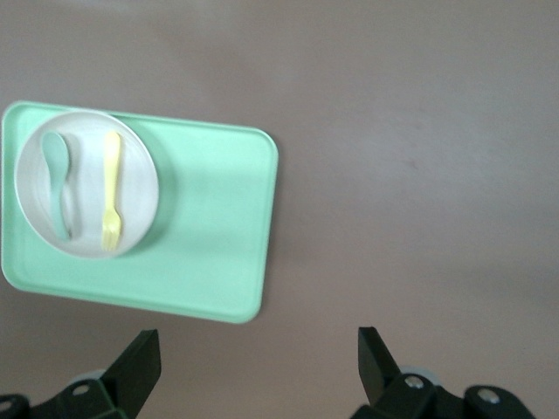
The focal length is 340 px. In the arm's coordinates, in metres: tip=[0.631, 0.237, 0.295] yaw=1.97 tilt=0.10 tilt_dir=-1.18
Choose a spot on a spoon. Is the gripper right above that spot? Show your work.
Spoon: at (53, 144)
Spot straight below the gripper: (293, 229)
Error right in the image ≈ -0.315 m
Error up in the image ≈ 0.120 m
Image right, in the arm's axes = (cos(yaw), sin(yaw)) = (cos(1.97), sin(1.97)) = (-0.389, 0.921)
Image up, in the arm's axes = (-sin(yaw), cos(yaw)) = (-0.921, -0.389)
Move = error right × image right + error up × image up = -0.315 × (-0.389, 0.921) + 0.120 × (-0.921, -0.389) = (0.012, -0.337) m
Target = tip + move = (0.631, 0.237) + (0.012, -0.337) = (0.643, -0.100) m
Distance to move = √(0.012² + (-0.337)²) = 0.337 m
Lined up (within 0.02 m)? 0.337 ≥ 0.02, so no
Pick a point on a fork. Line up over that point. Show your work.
Fork: at (111, 218)
Spot straight below the gripper: (293, 229)
Error right in the image ≈ -0.249 m
Error up in the image ≈ 0.018 m
Image right, in the arm's axes = (cos(yaw), sin(yaw)) = (cos(1.97), sin(1.97)) = (-0.389, 0.921)
Image up, in the arm's axes = (-sin(yaw), cos(yaw)) = (-0.921, -0.389)
Move = error right × image right + error up × image up = -0.249 × (-0.389, 0.921) + 0.018 × (-0.921, -0.389) = (0.080, -0.236) m
Target = tip + move = (0.631, 0.237) + (0.080, -0.236) = (0.711, 0.001) m
Distance to move = √(0.080² + (-0.236)²) = 0.249 m
Lined up already (within 0.02 m)? 0.249 ≥ 0.02, so no
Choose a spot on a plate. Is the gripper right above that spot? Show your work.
Plate: at (84, 128)
Spot straight below the gripper: (293, 229)
Error right in the image ≈ -0.278 m
Error up in the image ≈ 0.140 m
Image right, in the arm's axes = (cos(yaw), sin(yaw)) = (cos(1.97), sin(1.97)) = (-0.389, 0.921)
Image up, in the arm's axes = (-sin(yaw), cos(yaw)) = (-0.921, -0.389)
Move = error right × image right + error up × image up = -0.278 × (-0.389, 0.921) + 0.140 × (-0.921, -0.389) = (-0.021, -0.310) m
Target = tip + move = (0.631, 0.237) + (-0.021, -0.310) = (0.610, -0.073) m
Distance to move = √((-0.021)² + (-0.310)²) = 0.311 m
Lined up (within 0.02 m)? 0.311 ≥ 0.02, so no
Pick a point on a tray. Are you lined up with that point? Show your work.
Tray: at (196, 265)
Spot straight below the gripper: (293, 229)
Error right in the image ≈ -0.134 m
Error up in the image ≈ -0.050 m
Image right, in the arm's axes = (cos(yaw), sin(yaw)) = (cos(1.97), sin(1.97)) = (-0.389, 0.921)
Image up, in the arm's axes = (-sin(yaw), cos(yaw)) = (-0.921, -0.389)
Move = error right × image right + error up × image up = -0.134 × (-0.389, 0.921) + (-0.050) × (-0.921, -0.389) = (0.098, -0.104) m
Target = tip + move = (0.631, 0.237) + (0.098, -0.104) = (0.729, 0.133) m
Distance to move = √(0.098² + (-0.104)²) = 0.143 m
Lined up (within 0.02 m)? 0.143 ≥ 0.02, so no
